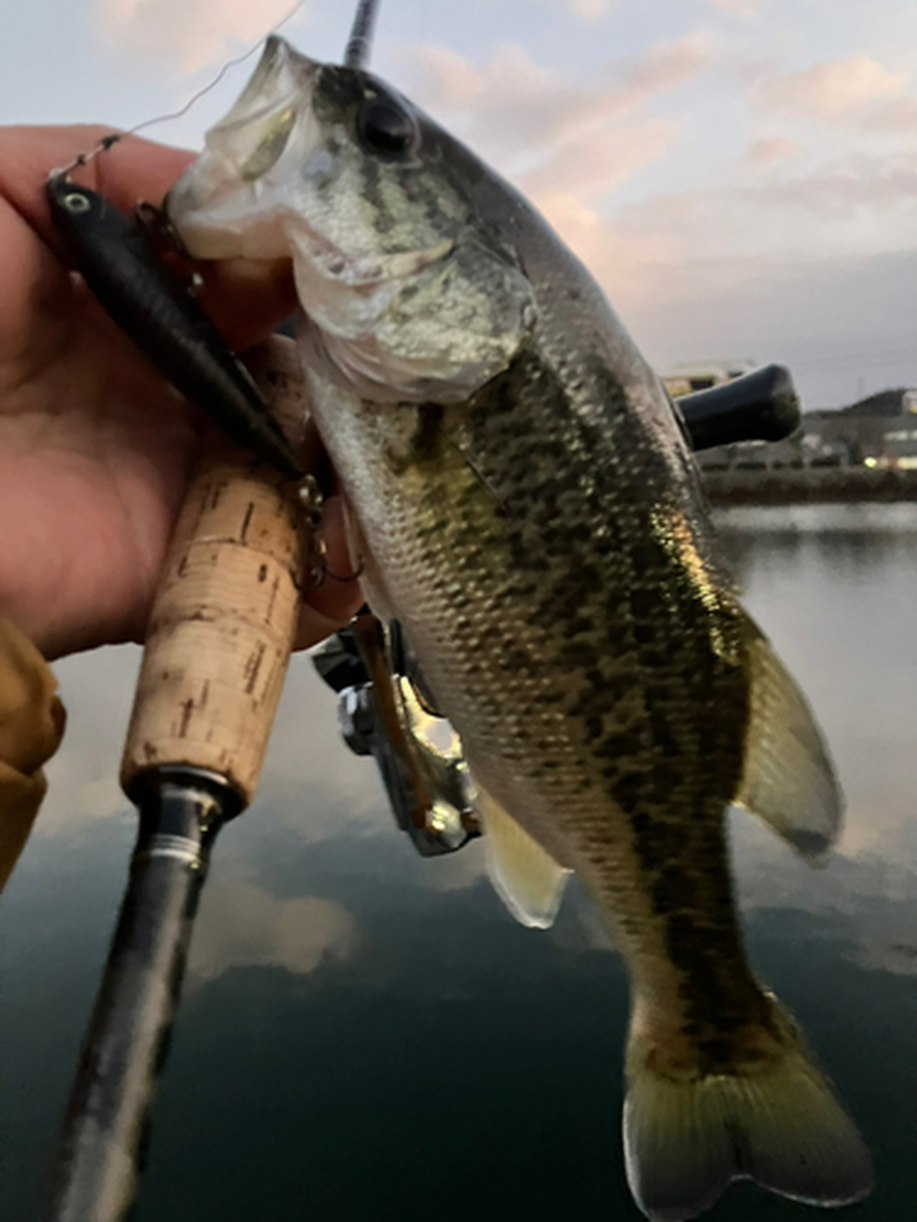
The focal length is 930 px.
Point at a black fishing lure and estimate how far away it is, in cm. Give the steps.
Pixel: (165, 318)
Opposite edges: (50, 179), (297, 480)
Size in pixels = sqrt((297 - 50)^2 + (480 - 179)^2) = 389 px
Actual size: about 6.2 cm
Depth = focal length * actual size / size in pixels = 930 * 6.2 / 389 = 14.8 cm
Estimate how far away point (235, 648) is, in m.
0.15
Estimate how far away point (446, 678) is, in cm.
16.5
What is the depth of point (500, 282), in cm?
16.2
